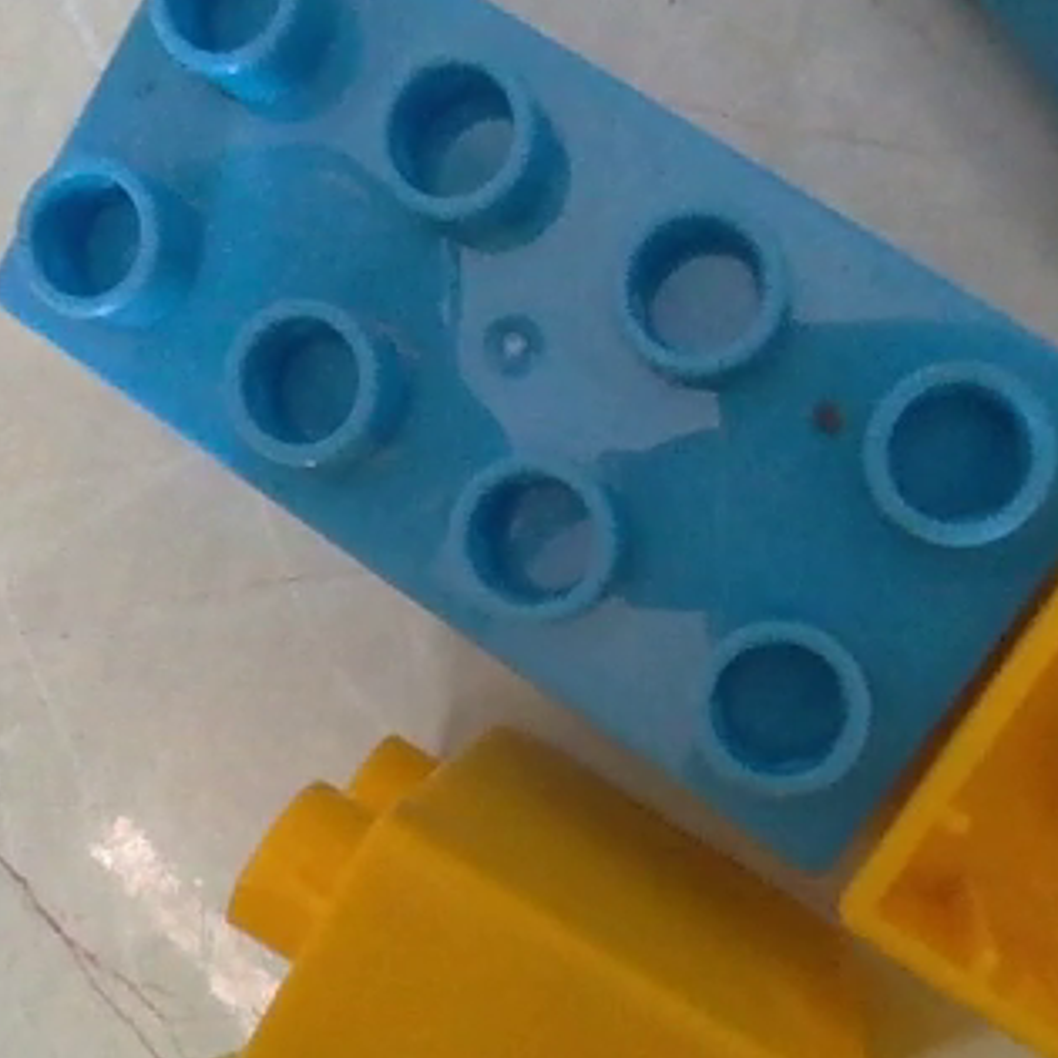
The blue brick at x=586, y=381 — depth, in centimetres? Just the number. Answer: 7.3
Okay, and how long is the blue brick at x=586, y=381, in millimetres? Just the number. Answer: 61
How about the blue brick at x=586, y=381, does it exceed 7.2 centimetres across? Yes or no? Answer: no
